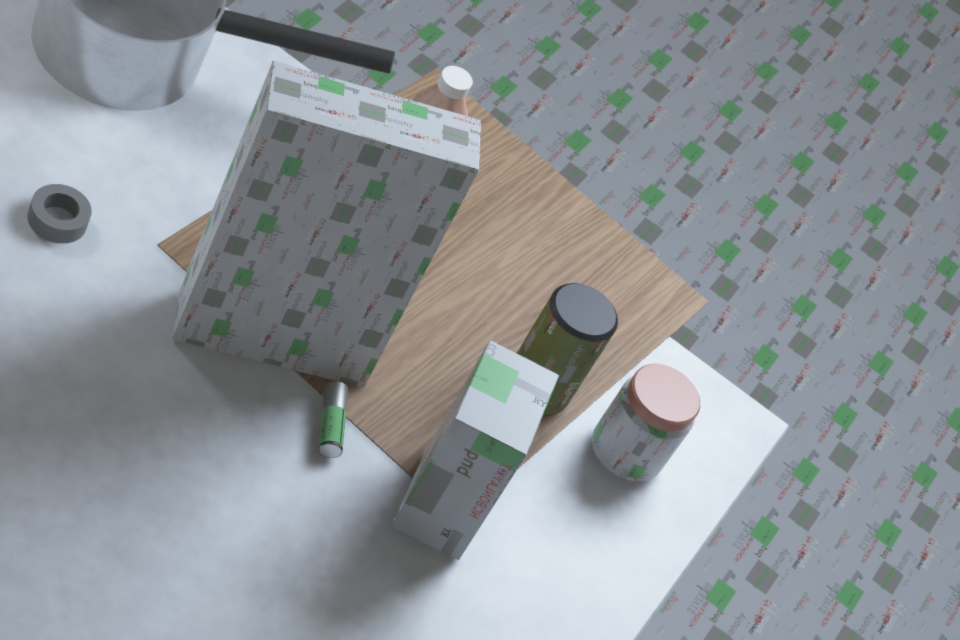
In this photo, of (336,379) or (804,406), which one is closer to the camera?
(336,379)

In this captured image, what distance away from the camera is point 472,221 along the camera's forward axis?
2.154m

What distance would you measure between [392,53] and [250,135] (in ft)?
1.119

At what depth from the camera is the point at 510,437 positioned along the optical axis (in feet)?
5.836

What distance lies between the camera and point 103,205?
1999 millimetres

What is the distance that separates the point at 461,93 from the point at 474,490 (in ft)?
1.347

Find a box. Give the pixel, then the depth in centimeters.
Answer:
(325,224), 181.1 centimeters

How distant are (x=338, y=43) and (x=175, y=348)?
35.0 centimetres

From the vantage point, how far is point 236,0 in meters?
3.521

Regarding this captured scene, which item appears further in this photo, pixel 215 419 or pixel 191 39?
pixel 191 39

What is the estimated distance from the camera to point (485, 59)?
365.0 cm

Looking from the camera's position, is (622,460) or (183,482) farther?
(622,460)

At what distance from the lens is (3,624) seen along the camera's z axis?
169.5cm

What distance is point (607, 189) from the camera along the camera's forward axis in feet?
11.667

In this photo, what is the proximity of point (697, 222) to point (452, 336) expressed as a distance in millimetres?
1592

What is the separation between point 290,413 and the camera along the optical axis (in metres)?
1.925

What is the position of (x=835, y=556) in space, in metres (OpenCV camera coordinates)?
(0.524, 0.349, 3.231)

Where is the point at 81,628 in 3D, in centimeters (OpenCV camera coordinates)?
(-31.2, 24.2, 171.7)
